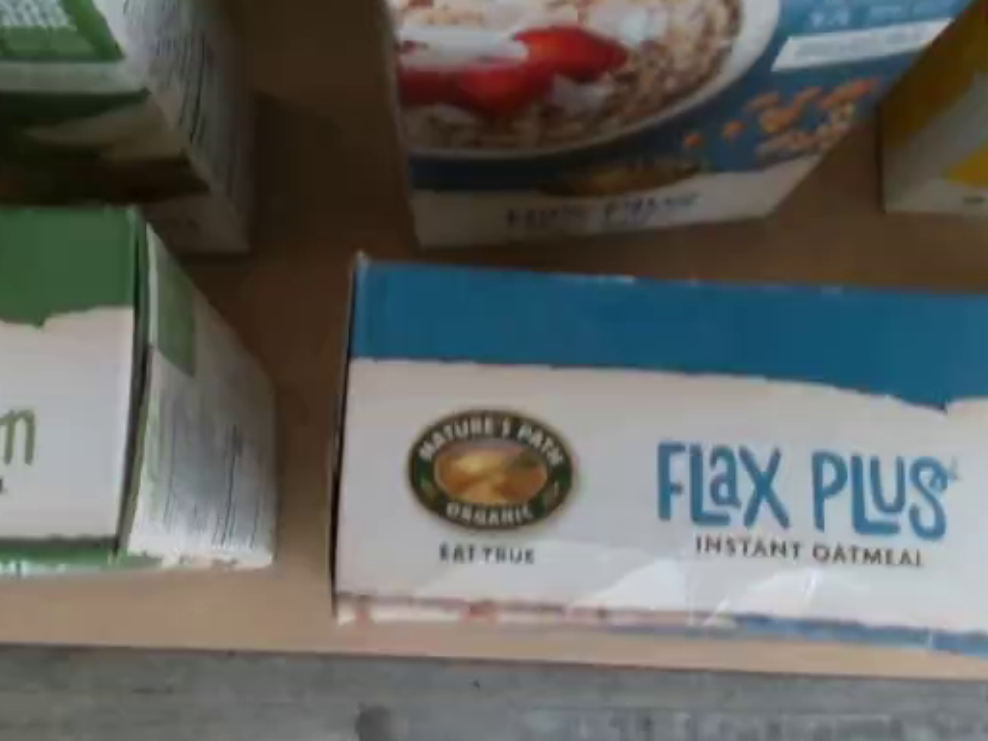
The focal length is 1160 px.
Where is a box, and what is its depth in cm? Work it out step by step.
Position in the image: (632, 52)
Edges: (395, 57), (913, 57)
Apparent size = 913 − 395 = 518 px
True size ≈ 12.4 cm
Distance = focal length × true size ÷ apparent size = 1160 × 12.4 ÷ 518 = 27.8 cm
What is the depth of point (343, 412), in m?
0.21
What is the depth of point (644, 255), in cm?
41.6
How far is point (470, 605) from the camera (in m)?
0.20
